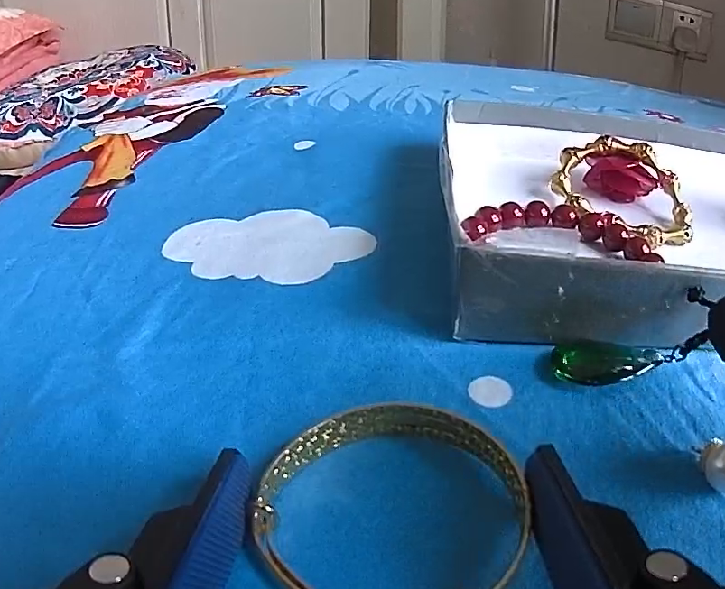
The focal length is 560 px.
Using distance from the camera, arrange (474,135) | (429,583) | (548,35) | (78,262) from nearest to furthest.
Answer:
(429,583)
(78,262)
(474,135)
(548,35)

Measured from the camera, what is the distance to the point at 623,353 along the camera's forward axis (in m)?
0.156

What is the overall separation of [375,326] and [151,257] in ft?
0.342

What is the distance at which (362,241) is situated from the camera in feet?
0.736

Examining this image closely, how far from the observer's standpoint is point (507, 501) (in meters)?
0.121

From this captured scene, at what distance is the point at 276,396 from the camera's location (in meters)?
0.153

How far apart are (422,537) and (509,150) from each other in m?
0.232

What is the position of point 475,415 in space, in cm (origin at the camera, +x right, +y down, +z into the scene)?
(3.0, 3.2, 14.5)

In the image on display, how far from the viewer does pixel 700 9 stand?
681 mm

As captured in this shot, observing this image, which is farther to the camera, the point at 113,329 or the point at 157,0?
the point at 157,0

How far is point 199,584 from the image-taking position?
0.254 feet

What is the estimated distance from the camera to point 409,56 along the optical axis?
82.7 cm

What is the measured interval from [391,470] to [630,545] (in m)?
0.067

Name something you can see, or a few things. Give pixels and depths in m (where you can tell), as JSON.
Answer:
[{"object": "patterned pillow", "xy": [76, 99], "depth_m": 0.603}, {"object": "gold bangle", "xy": [392, 523]}]

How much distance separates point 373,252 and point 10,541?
0.530 feet

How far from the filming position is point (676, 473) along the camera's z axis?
122 mm

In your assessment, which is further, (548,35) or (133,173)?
(548,35)

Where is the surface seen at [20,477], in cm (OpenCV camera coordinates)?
(-9.4, 4.8, 12.5)
